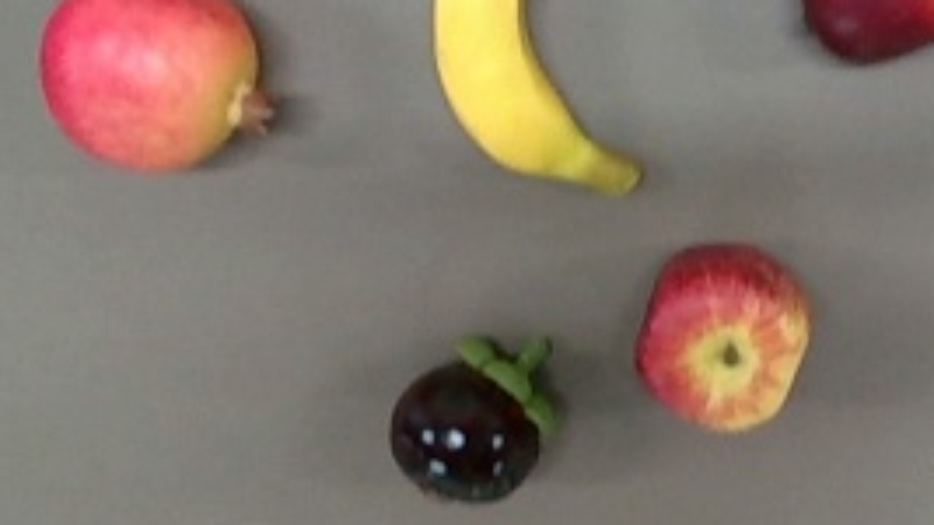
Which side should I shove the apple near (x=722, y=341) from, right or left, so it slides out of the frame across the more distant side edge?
right
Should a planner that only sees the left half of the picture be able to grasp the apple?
no
